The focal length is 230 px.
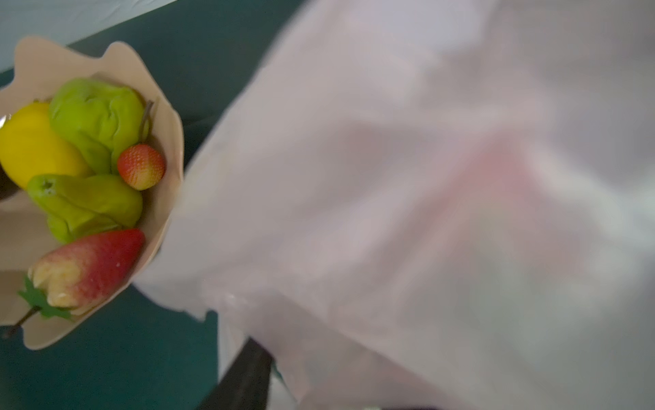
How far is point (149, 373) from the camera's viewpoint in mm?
224

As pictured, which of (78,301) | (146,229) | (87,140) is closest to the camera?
(78,301)

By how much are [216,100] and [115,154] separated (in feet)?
0.366

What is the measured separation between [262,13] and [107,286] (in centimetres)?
30.8

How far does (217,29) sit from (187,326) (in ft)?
1.048

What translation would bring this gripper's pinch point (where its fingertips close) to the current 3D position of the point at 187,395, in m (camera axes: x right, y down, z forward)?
(-0.132, 0.124, 0.125)

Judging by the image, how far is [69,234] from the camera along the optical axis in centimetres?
18.9

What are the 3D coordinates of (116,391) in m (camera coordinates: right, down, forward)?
(-0.204, 0.175, 0.224)

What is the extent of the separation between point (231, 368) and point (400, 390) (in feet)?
0.180

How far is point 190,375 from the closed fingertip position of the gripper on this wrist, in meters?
0.212

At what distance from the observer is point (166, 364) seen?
225 millimetres

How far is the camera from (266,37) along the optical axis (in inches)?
10.88

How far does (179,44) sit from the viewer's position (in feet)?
0.927

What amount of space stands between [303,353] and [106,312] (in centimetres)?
26.2

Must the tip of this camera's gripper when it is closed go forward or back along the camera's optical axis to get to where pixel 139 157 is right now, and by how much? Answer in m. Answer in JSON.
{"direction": "forward", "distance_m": 0.118}

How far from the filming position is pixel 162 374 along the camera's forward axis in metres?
0.224

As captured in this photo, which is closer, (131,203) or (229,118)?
(131,203)

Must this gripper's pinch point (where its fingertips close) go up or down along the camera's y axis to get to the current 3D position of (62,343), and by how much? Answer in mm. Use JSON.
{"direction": "down", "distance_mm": 86}

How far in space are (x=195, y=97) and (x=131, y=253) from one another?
17.4cm

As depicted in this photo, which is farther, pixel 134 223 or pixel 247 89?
pixel 247 89

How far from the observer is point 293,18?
27.8 cm

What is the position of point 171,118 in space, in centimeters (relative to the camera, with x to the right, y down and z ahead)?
(-14.0, -7.0, 20.9)

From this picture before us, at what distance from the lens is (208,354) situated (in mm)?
224

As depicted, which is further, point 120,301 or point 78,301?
point 120,301

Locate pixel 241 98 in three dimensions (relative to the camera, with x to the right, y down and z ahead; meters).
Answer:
(-0.095, -0.108, 0.262)

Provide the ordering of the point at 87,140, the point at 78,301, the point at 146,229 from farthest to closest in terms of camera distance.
the point at 146,229 → the point at 87,140 → the point at 78,301

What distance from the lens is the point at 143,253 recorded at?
0.648 ft
